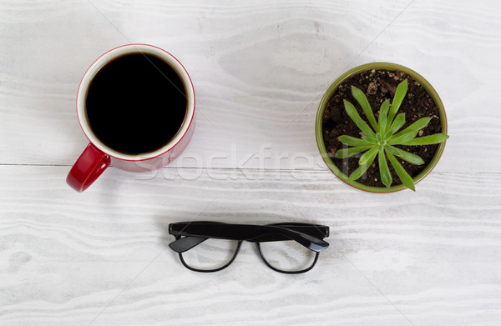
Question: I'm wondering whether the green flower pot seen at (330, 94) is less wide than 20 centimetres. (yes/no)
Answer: yes

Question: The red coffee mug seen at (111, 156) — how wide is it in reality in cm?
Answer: 8.8

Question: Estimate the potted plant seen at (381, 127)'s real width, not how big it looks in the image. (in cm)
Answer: 10.2

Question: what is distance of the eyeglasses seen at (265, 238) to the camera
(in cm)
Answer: 46.7

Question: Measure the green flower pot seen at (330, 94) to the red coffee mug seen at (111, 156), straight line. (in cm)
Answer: 17.4

